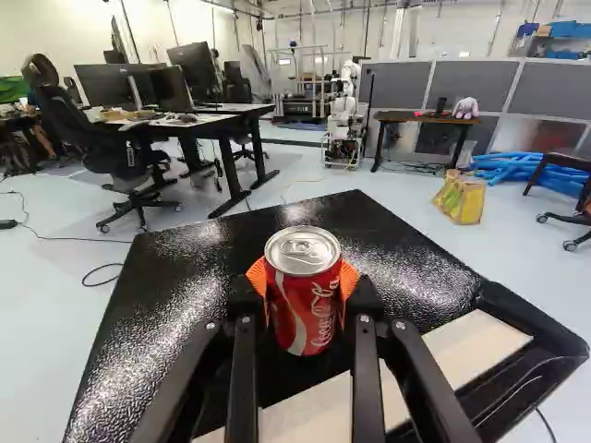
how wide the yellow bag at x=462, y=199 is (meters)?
Maybe 0.418 meters.

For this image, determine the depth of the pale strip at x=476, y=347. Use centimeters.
Its depth is about 21.7 centimeters.

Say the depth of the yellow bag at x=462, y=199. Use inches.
About 69.7 inches from the camera.

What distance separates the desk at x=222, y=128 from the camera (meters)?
Roughly 1.523 meters from the viewpoint.

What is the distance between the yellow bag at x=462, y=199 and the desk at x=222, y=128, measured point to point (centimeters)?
191.7 centimeters or so.

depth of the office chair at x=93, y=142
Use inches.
It's roughly 56.9 inches from the lens.

